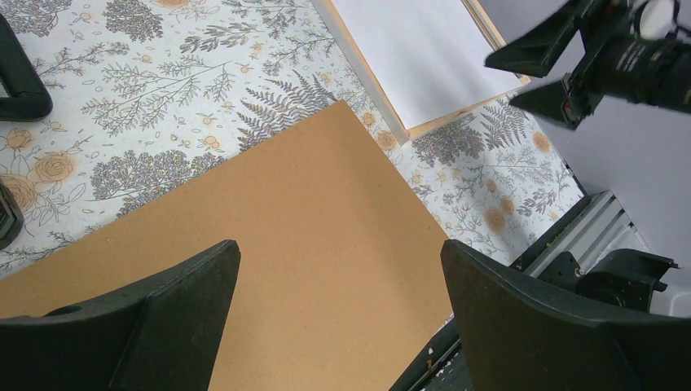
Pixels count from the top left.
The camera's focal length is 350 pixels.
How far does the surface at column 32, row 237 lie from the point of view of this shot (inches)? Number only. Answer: 12
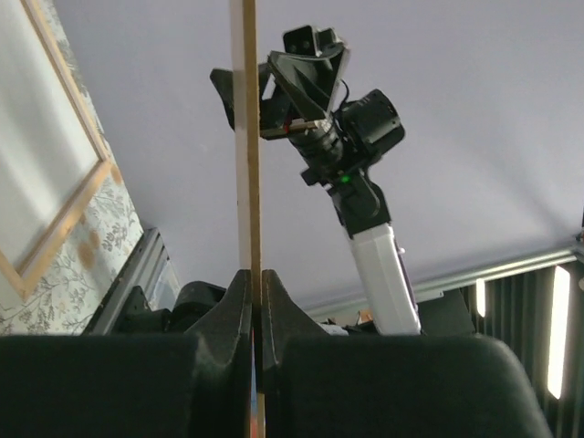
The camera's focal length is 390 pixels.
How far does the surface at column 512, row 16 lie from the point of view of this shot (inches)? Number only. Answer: 29
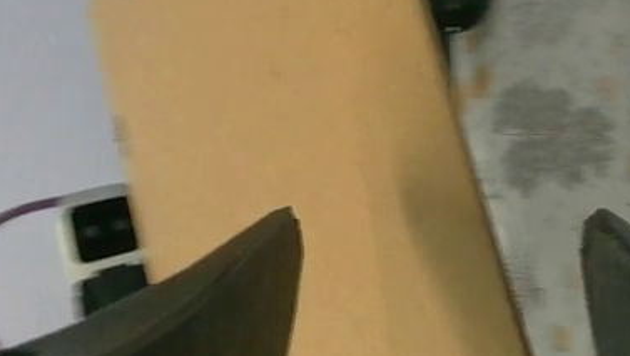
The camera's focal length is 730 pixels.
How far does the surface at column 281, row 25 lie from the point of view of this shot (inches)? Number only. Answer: 8
